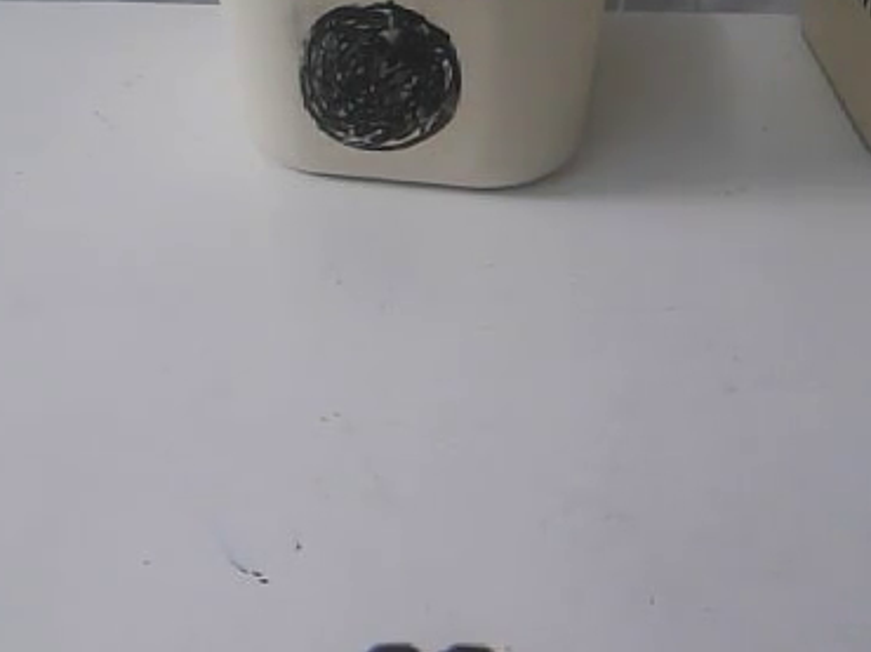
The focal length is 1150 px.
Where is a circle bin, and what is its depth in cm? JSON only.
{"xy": [415, 43], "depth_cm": 45.2}
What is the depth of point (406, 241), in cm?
47.6
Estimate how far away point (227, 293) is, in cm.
44.3
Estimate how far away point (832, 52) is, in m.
0.59
